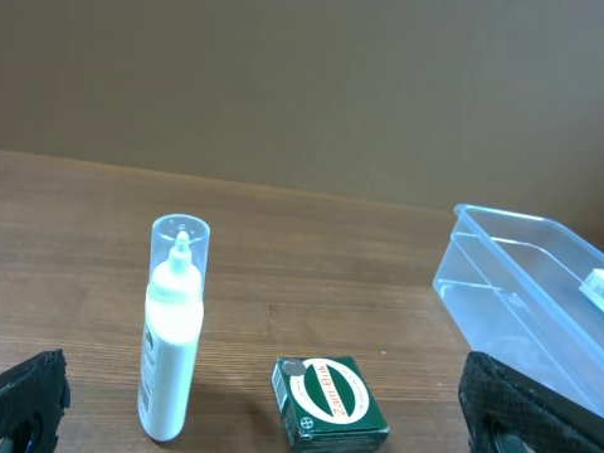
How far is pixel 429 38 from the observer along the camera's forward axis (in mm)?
561

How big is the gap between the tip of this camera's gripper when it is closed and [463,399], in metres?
0.047

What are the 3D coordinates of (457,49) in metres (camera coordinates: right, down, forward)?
(0.210, -0.241, 0.575)

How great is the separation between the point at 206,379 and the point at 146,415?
0.063 metres

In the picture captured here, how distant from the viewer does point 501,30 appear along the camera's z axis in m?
0.573

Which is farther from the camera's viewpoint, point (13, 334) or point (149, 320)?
point (13, 334)

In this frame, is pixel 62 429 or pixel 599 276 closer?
pixel 62 429

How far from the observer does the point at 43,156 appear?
538 millimetres

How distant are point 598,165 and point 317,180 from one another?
47.5 centimetres

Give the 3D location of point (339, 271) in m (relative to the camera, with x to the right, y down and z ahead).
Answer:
(0.041, 0.051, 0.470)

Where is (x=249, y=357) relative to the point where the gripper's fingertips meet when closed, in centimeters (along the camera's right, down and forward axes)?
(-3.3, 7.2, 23.0)

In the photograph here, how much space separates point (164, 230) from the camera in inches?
7.92

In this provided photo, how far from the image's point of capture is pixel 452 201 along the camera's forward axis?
2.322 ft

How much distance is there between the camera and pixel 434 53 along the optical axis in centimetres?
57.2

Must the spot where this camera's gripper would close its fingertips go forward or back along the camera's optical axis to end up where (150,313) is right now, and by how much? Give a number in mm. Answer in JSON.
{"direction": "forward", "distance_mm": 109}

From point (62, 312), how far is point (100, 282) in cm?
4.7

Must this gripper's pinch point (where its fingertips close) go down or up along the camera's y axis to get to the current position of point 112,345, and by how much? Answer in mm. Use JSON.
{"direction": "down", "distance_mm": 57}

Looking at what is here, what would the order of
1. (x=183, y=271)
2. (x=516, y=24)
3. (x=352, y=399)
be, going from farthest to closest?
(x=516, y=24) → (x=352, y=399) → (x=183, y=271)

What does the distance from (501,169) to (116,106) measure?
598 millimetres

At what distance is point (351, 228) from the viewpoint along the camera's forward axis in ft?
1.876

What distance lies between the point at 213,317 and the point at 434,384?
0.197m

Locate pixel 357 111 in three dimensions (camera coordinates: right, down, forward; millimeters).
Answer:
(79, -165, 596)

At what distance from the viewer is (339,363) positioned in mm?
312

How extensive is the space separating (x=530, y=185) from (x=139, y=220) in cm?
62.9

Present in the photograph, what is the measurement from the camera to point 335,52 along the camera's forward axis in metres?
0.548

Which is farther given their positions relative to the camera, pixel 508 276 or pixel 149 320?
pixel 508 276

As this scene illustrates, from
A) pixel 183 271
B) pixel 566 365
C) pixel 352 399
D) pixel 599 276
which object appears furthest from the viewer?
pixel 599 276
